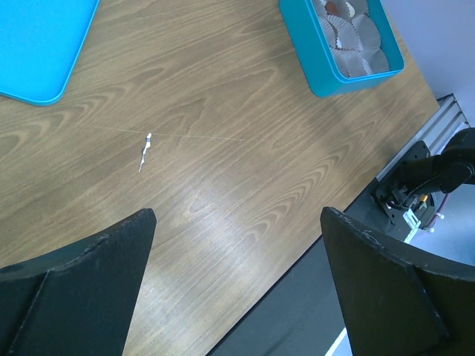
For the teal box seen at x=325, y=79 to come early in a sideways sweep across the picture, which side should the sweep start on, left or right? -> right
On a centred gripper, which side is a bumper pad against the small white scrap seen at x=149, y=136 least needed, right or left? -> right
